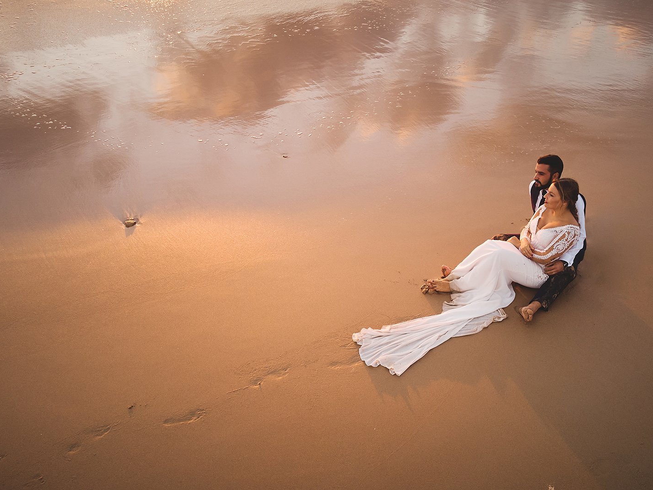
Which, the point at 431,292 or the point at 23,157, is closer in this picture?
the point at 431,292

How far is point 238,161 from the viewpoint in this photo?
4838 mm

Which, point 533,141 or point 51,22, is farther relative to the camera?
point 51,22

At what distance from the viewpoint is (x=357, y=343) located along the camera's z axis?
2997 mm

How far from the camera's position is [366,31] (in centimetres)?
773

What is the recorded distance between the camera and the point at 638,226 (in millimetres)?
3811

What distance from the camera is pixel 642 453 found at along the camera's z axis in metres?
2.36

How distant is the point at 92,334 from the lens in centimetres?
308

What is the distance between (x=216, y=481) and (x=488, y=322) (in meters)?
1.93

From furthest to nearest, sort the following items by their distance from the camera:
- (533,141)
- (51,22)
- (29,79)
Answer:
(51,22), (29,79), (533,141)

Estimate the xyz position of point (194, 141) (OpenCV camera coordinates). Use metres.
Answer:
(-1.47, -1.16, 5.16)

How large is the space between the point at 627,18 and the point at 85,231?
951cm

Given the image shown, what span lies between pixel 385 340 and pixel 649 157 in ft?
12.1

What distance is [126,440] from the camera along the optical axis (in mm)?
2499

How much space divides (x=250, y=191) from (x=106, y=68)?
3.73 m

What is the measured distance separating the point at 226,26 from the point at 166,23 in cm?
100

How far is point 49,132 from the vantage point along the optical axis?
5284 mm

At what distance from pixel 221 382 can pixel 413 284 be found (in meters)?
1.53

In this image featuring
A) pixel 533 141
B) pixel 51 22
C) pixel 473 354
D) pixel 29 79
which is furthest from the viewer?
pixel 51 22

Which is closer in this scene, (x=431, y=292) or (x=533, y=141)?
(x=431, y=292)

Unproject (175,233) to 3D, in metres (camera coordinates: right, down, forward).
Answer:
(-1.28, -0.10, 3.94)

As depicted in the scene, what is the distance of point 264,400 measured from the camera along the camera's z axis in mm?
2690

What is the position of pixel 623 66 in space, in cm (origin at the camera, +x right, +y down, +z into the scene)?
(428, -258, 664)
